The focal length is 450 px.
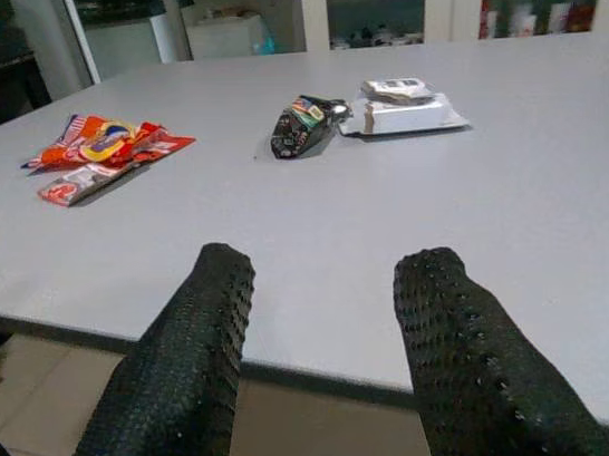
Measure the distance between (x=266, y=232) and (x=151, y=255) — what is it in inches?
3.13

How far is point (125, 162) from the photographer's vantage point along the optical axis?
0.435 meters

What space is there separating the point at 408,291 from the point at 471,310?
0.084 feet

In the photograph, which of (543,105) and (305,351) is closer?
(305,351)

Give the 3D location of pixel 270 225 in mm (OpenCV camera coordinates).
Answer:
(-25, -1, 317)

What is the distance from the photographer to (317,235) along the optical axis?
299 mm

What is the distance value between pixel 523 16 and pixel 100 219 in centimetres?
108.7

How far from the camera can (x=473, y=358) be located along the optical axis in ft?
0.219

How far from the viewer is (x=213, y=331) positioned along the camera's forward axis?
0.218 feet

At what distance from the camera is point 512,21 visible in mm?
1079

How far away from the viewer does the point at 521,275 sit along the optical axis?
0.241m

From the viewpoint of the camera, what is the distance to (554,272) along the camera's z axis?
24.0cm

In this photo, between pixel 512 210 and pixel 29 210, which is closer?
pixel 512 210

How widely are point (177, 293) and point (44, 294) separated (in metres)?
0.250

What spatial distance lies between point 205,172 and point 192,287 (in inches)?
13.54

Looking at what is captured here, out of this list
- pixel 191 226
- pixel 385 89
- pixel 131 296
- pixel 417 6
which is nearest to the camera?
pixel 131 296

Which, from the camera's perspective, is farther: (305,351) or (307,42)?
(307,42)

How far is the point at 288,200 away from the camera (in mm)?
346

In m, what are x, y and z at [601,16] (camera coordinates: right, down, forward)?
(0.627, -0.447, 0.977)

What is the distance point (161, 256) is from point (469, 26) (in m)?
1.006

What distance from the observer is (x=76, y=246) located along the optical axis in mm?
327

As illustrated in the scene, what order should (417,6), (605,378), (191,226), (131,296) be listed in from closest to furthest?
1. (605,378)
2. (131,296)
3. (191,226)
4. (417,6)

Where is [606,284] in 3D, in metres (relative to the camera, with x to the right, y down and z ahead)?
(0.149, 0.028, 0.228)
